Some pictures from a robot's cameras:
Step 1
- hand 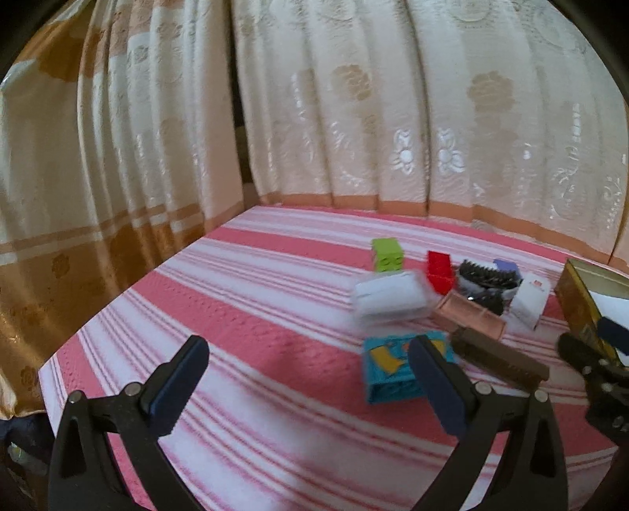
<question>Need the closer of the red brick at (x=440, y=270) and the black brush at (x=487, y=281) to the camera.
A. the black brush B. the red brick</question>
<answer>A.</answer>
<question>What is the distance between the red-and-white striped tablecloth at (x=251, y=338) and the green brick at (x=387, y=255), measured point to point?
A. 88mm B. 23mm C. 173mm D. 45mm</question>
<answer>C.</answer>
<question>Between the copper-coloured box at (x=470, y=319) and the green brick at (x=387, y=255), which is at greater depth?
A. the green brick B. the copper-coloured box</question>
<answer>A.</answer>
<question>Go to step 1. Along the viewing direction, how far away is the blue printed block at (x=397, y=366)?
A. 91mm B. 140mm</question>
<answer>B.</answer>
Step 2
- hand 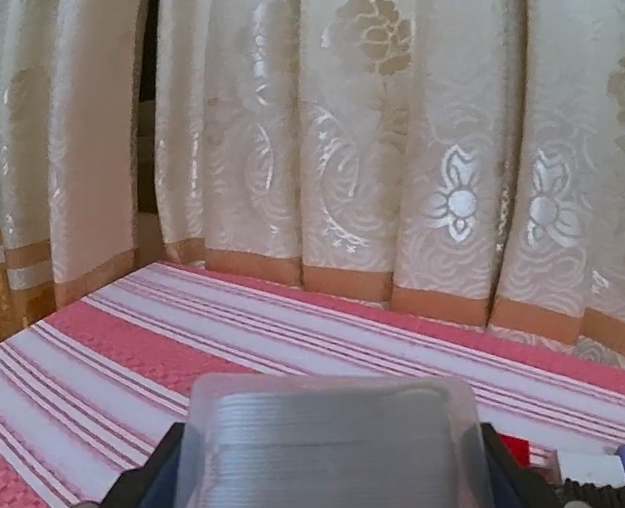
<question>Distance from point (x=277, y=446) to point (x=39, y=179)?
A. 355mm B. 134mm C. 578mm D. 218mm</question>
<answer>C.</answer>
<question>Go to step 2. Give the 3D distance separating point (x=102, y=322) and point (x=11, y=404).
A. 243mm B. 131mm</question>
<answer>B.</answer>
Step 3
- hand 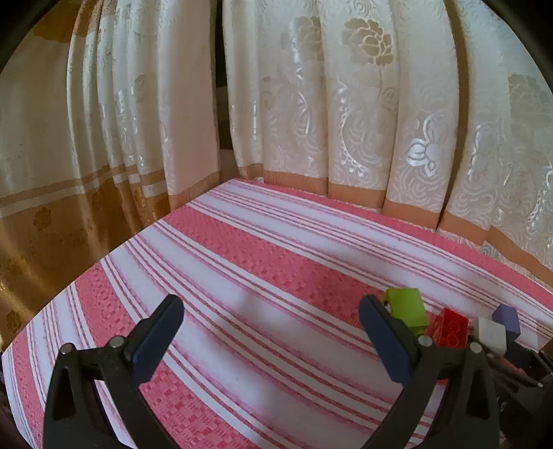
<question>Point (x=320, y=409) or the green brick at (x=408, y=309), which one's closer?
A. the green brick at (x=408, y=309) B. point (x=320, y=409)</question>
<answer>B.</answer>
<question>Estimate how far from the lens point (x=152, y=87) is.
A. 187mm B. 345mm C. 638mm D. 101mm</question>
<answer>B.</answer>
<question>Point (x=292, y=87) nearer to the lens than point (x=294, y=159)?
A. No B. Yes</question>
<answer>B.</answer>
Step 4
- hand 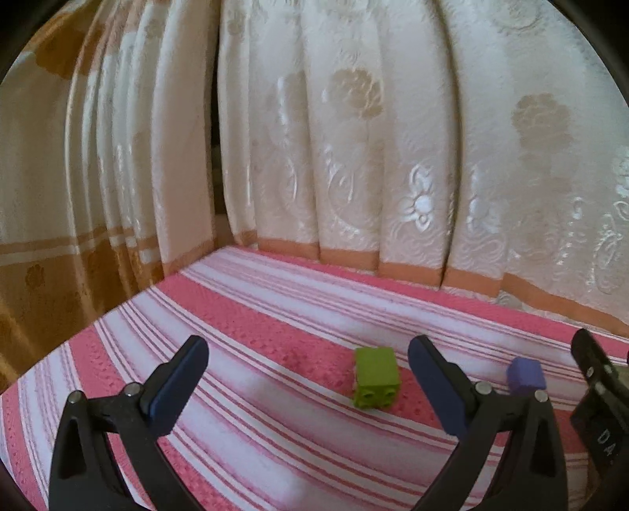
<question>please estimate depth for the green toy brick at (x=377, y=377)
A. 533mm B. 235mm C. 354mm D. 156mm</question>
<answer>D.</answer>
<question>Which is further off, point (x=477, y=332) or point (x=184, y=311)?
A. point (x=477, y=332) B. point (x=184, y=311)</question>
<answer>B.</answer>
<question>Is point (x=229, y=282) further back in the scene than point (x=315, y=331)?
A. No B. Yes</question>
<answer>B.</answer>
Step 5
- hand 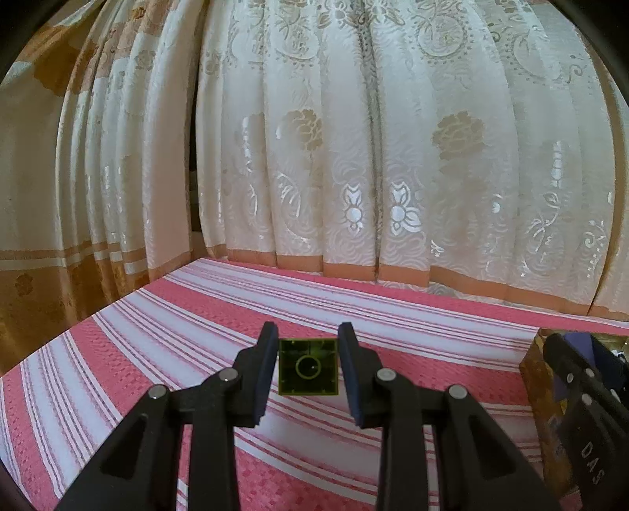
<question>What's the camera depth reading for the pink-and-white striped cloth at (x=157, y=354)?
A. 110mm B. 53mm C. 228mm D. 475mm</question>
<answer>C.</answer>
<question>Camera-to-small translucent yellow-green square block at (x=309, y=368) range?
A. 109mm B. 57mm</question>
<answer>A.</answer>
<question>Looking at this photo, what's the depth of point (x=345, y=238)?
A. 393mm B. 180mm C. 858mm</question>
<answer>A.</answer>
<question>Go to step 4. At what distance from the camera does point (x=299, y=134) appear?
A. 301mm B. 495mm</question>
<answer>A.</answer>
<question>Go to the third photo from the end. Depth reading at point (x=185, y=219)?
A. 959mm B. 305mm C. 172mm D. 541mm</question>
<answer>B.</answer>
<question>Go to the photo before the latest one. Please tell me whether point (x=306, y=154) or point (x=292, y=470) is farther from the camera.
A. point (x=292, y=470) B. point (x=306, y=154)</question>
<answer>B.</answer>
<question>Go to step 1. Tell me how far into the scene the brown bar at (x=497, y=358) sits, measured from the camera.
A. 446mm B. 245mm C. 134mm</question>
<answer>C.</answer>
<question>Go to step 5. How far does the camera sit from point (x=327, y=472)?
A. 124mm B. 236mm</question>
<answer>A.</answer>
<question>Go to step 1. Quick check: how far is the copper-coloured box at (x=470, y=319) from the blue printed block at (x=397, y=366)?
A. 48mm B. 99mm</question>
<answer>B.</answer>
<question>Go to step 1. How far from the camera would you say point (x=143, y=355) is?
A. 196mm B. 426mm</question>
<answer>A.</answer>
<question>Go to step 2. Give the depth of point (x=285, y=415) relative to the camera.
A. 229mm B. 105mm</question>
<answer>B.</answer>
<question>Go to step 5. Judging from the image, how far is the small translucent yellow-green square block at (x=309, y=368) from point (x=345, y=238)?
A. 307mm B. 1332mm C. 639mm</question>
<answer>A.</answer>
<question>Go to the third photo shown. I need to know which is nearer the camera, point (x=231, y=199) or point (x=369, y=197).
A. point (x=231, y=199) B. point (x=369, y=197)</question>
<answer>B.</answer>
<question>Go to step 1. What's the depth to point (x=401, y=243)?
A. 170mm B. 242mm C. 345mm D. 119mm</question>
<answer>C.</answer>
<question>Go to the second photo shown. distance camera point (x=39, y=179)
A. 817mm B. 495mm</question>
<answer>B.</answer>
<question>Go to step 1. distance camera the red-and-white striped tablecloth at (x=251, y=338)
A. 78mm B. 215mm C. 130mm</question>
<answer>B.</answer>
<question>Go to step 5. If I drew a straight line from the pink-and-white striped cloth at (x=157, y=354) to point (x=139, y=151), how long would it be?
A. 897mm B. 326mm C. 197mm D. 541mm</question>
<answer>D.</answer>
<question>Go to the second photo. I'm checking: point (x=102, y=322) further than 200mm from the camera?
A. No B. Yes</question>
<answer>B.</answer>
